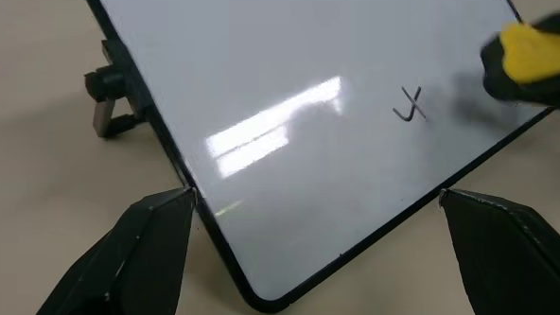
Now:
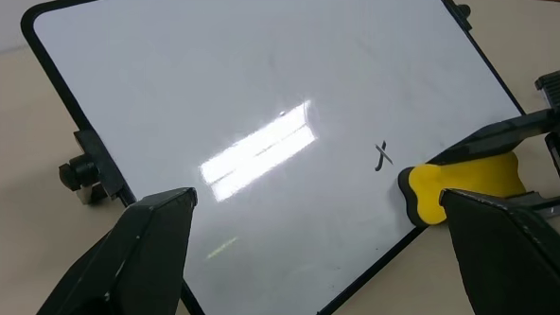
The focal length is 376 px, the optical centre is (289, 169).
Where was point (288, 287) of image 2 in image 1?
[313, 226]
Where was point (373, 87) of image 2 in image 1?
[408, 38]
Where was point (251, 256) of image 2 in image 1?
[276, 191]
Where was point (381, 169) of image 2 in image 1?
[411, 120]
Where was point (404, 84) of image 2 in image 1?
[439, 39]
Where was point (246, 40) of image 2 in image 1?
out of view
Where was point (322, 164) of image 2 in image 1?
[353, 107]
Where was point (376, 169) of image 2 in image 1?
[406, 120]
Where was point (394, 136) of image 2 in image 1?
[427, 90]
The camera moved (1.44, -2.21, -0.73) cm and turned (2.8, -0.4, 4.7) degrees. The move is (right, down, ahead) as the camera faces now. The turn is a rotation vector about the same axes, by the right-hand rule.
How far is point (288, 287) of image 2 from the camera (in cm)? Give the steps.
Match in image 1: (313, 226)
Lens distortion: small
Corrected for the turn = (313, 226) rotated by (-2.8, 0.4, -4.7) degrees = (321, 243)
Parallax in y = 243 − 287 = -44 px
Pixels from centre = 243 − 169 = 74 px
Depth = (focal length × move down − pixels from centre × move ahead) / parallax = (376 × (-2.21) − 74 × (-0.73)) / (-44) = (-830.96 − (-54.02)) / (-44) = -776.94 / (-44) = 17.7 cm
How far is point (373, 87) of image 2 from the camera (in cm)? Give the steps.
Match in image 1: (408, 38)
Lens distortion: small
Corrected for the turn = (408, 38) rotated by (-2.8, 0.4, -4.7) degrees = (399, 49)
Parallax in y = 49 − 87 = -38 px
Pixels from centre = 49 − 169 = -120 px
Depth = (focal length × move down − pixels from centre × move ahead) / parallax = (376 × (-2.21) − (-120) × (-0.73)) / (-38) = (-830.96 − 87.6) / (-38) = -918.56 / (-38) = 24.2 cm
